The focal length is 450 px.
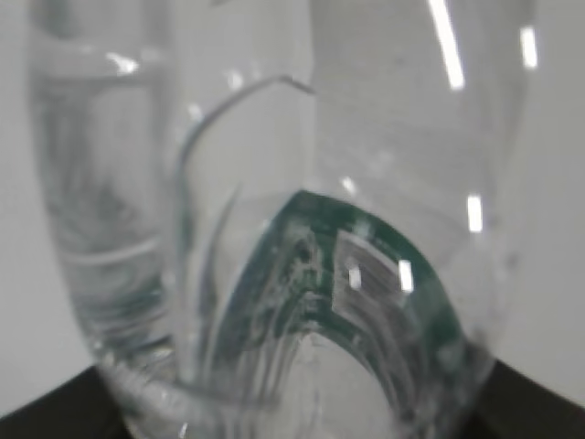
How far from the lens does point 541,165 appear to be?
12.02 inches

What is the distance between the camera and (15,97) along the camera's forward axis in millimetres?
314

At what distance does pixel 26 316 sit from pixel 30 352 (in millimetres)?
29

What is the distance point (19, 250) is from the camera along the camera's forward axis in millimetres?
325

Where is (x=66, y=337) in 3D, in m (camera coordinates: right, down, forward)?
(-0.191, 0.112, 0.378)

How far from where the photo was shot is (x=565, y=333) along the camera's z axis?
0.301 m

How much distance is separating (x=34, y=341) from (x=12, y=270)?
0.202 ft

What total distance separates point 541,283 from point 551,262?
16mm

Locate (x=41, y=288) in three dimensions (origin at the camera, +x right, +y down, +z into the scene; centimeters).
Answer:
(-19.4, 6.6, 34.7)

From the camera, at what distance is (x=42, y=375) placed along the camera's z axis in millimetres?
352

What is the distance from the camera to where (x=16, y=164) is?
0.318 metres

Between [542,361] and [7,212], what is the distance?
1.235ft

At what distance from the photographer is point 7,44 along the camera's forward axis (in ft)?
1.001

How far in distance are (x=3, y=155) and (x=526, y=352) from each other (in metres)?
0.378

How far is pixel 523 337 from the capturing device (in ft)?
1.001

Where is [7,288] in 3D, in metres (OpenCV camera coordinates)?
(-0.200, 0.060, 0.315)

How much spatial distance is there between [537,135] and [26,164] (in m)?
0.359

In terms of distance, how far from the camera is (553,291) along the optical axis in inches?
11.87
